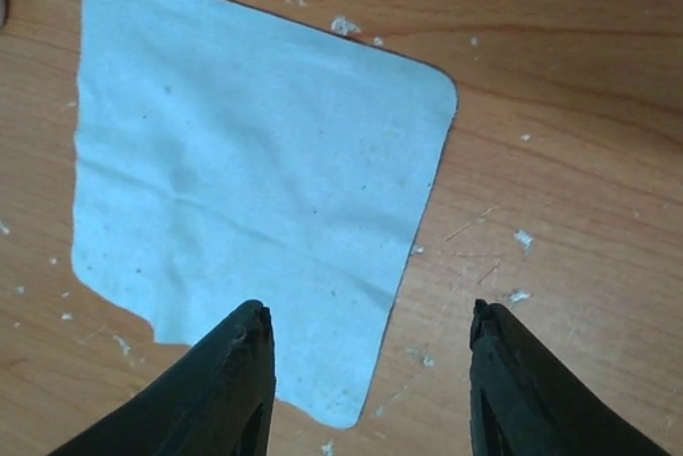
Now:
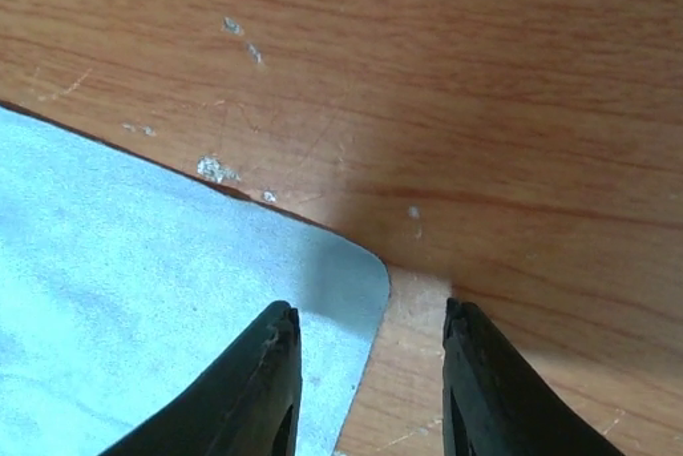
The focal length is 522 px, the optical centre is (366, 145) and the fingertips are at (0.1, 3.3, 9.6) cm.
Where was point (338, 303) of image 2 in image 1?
[421, 116]
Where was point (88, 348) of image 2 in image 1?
[242, 173]
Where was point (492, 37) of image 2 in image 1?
out of view
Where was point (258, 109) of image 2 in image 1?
out of view
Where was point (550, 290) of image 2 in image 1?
[567, 92]
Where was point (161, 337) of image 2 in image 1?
[296, 158]
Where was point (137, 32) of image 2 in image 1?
out of view
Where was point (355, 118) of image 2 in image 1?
out of view
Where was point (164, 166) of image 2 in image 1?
[309, 26]
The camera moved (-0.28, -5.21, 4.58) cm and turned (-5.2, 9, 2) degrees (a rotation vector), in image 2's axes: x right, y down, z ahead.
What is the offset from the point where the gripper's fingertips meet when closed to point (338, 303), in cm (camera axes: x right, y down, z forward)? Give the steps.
Same point in image 1: (421, 116)
Lens distortion: small
With the camera's turn undone = (421, 116) rotated by (5.2, -9, -2) degrees = (337, 68)
Parallax in y = 68 - 303 = -235 px
Pixels from centre = 68 - 145 = -77 px
Depth = (focal length * move down - pixels from centre * move ahead) / parallax = (522 * (-5.21) - (-77) * 4.58) / (-235) = (-2719.62 - (-352.66)) / (-235) = -2366.96 / (-235) = 10.1 cm
Right of the camera = (x - centre x) * depth / focal length = (338 - 366) * 10.1 / 522 = -0.5 cm
Down from the camera = (y - centre y) * depth / focal length = (303 - 145) * 10.1 / 522 = 3.1 cm
Offset = (right, down, depth) - fingertips = (-0.5, 3.1, 10.1) - (0.1, 3.3, 9.6) = (-0.6, -0.2, 0.5) cm
Would closing now pinch that exact spot? maybe
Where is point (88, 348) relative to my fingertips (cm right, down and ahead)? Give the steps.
Same point in image 1: (242, 173)
Lens distortion: small
With the camera's turn undone = (242, 173) rotated by (5.2, -9, -2) degrees = (152, 132)
Parallax in y = 132 - 348 = -216 px
Pixels from centre = 132 - 145 = -13 px
Depth = (focal length * move down - pixels from centre * move ahead) / parallax = (522 * (-5.21) - (-13) * 4.58) / (-216) = (-2719.62 - (-59.54)) / (-216) = -2660.08 / (-216) = 12.3 cm
Right of the camera = (x - centre x) * depth / focal length = (88 - 366) * 12.3 / 522 = -6.6 cm
Down from the camera = (y - centre y) * depth / focal length = (348 - 145) * 12.3 / 522 = 4.8 cm
Offset = (right, down, depth) - fingertips = (-6.6, 4.8, 12.3) - (0.1, 3.3, 9.6) = (-6.7, 1.5, 2.7) cm
Would closing now pinch that exact spot? no
